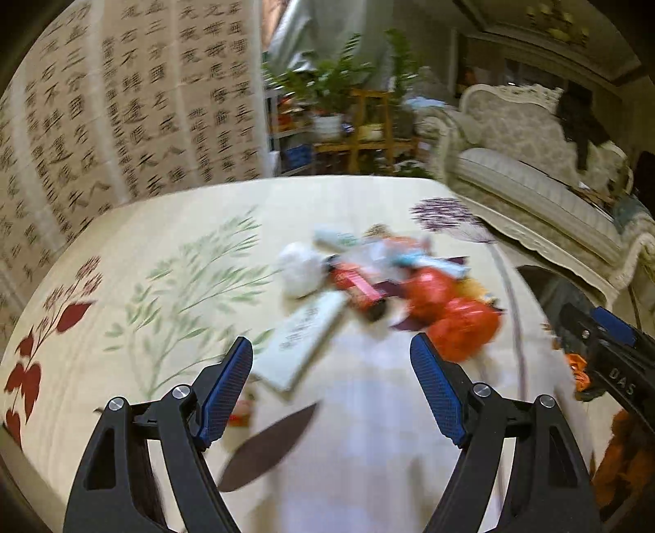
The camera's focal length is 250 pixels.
Distance from camera: which is greater, the pale flat box located at (303, 345) or the point at (362, 193)?

the point at (362, 193)

How much further from the lens than the point at (312, 286) is the point at (228, 172) in inches?

approx. 27.8 inches

Between the point at (193, 361) and the point at (161, 281), how much farther out is the latter in inches?

approx. 2.6 inches

What distance separates the orange bag located at (463, 324) from the camera in inches?

approx. 5.6 inches

Which is closest to the camera between the point at (498, 374) and the point at (408, 123)?

the point at (498, 374)

